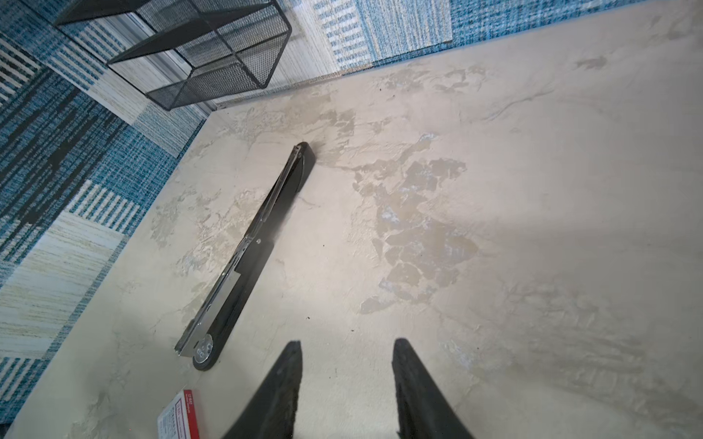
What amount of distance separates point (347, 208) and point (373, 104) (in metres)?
0.17

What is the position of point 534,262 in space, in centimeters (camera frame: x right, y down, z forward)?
(14.3, 3.3, 18.9)

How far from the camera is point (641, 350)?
146 mm

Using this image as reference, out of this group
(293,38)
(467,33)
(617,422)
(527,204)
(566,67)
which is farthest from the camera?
(293,38)

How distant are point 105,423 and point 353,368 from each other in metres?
0.35

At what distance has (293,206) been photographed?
34.0cm

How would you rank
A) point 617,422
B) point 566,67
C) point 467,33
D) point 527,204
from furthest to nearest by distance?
point 467,33 > point 566,67 > point 527,204 > point 617,422

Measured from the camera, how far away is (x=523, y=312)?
0.586 feet

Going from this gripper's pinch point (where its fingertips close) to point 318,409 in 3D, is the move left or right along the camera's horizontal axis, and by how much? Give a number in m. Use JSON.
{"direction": "left", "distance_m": 0.024}

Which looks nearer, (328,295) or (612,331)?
(612,331)

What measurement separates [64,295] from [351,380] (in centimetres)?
65.3

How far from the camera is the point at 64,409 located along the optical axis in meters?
0.36

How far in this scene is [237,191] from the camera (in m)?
0.42

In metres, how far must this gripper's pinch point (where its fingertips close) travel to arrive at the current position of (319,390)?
0.16

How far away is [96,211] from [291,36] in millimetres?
537

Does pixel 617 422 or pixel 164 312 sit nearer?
pixel 617 422

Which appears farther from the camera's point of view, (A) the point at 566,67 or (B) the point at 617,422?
(A) the point at 566,67

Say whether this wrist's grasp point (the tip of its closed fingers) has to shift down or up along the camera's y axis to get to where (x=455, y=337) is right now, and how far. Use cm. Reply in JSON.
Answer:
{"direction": "down", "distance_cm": 3.7}

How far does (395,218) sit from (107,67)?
0.70 m

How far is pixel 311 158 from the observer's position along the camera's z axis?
0.35m

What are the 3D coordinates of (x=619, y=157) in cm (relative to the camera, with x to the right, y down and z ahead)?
(21.5, -4.3, 19.5)

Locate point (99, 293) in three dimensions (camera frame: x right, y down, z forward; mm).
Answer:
(-482, 140, 479)

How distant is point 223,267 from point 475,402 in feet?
1.06

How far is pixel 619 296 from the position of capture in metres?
0.16

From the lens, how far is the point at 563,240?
0.614 feet

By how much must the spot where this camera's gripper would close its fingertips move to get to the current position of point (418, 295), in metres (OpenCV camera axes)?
(0.063, 0.014, 0.121)

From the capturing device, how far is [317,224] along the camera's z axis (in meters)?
0.30
